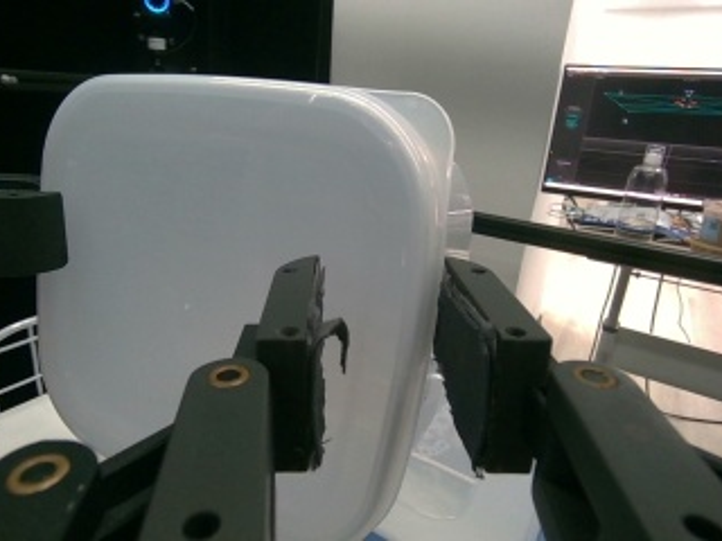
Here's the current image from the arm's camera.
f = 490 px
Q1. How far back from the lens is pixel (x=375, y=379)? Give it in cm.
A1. 10 cm.

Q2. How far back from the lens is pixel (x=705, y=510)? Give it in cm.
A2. 5 cm.

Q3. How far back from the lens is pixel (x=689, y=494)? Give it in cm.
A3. 5 cm.

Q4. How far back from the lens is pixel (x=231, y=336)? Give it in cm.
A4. 13 cm.

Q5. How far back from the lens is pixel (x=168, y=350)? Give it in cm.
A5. 15 cm.

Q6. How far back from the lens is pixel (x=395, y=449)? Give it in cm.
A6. 11 cm.

